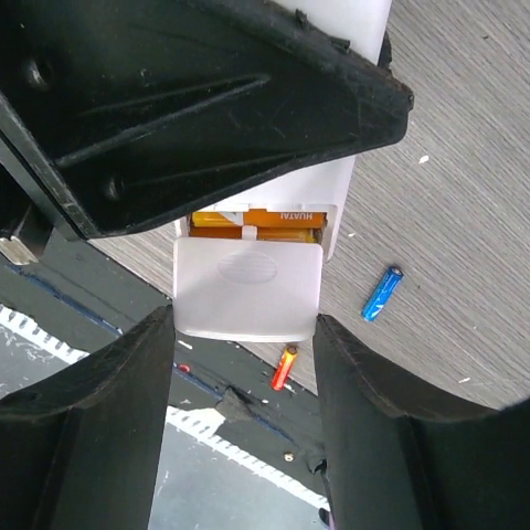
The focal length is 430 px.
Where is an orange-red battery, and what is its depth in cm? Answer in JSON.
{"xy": [288, 358], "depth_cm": 33.0}
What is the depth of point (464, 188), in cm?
25.0
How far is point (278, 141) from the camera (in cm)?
10.2
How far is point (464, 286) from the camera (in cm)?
28.7
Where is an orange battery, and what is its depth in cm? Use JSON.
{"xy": [254, 218], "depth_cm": 13.6}
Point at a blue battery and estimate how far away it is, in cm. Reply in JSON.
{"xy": [391, 278], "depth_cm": 28.1}
